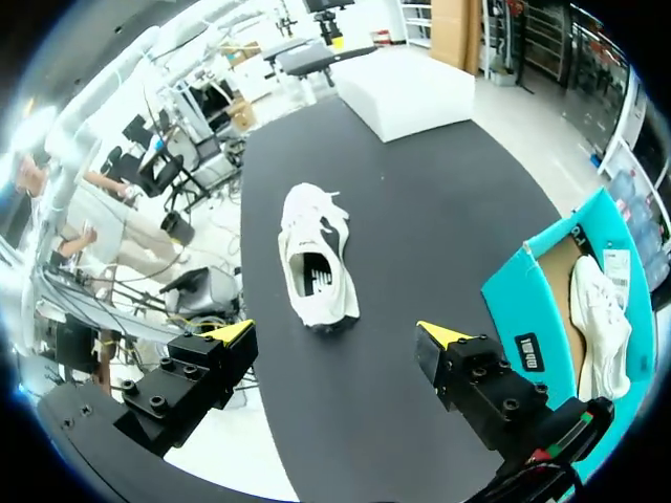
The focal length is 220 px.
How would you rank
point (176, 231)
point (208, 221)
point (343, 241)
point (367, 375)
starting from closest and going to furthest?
point (367, 375) → point (343, 241) → point (176, 231) → point (208, 221)

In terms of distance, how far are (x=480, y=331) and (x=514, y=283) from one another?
0.112m

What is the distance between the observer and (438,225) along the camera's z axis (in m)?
0.373

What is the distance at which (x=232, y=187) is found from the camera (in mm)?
1831

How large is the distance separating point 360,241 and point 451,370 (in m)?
0.342

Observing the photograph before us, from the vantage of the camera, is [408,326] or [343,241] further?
[343,241]

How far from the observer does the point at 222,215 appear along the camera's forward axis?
1.699m

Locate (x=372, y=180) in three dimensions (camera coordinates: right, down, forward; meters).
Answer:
(0.076, -0.143, 0.459)

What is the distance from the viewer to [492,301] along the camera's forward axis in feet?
0.883

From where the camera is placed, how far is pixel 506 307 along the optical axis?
0.228m

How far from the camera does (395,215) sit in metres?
0.406

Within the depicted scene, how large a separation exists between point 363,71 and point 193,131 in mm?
2052

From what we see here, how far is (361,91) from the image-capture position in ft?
1.455

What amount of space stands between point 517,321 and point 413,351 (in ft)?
0.524

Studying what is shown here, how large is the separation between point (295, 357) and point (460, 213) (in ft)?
1.296

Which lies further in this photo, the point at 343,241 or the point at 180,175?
the point at 180,175

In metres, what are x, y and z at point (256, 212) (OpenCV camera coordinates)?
(-0.196, -0.085, 0.510)

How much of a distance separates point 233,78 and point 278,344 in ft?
12.607

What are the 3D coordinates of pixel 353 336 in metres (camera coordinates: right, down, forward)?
(0.026, 0.140, 0.327)

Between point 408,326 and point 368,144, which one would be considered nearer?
point 408,326

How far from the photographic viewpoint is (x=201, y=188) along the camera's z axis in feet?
5.803

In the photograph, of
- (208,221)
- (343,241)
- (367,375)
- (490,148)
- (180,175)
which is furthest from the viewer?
(180,175)

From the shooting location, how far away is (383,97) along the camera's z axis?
1.293 feet
